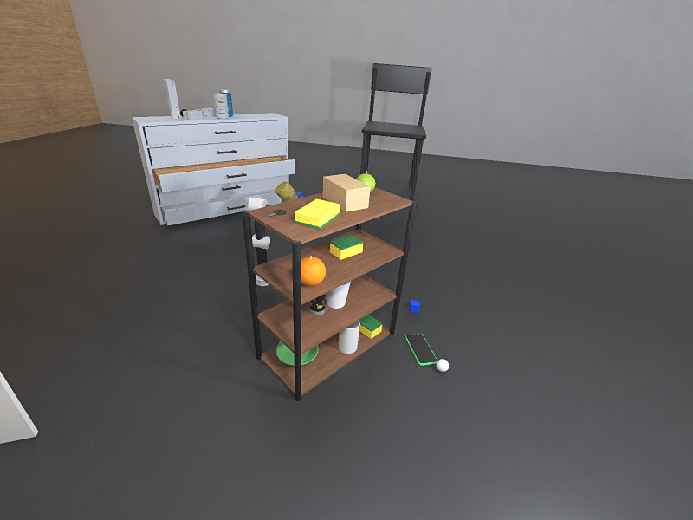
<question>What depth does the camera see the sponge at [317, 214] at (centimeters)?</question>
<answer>about 81.0 centimetres</answer>
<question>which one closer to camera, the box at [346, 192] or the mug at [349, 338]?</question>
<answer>the box</answer>
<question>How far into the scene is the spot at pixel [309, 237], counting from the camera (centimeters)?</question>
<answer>about 77.3 centimetres</answer>
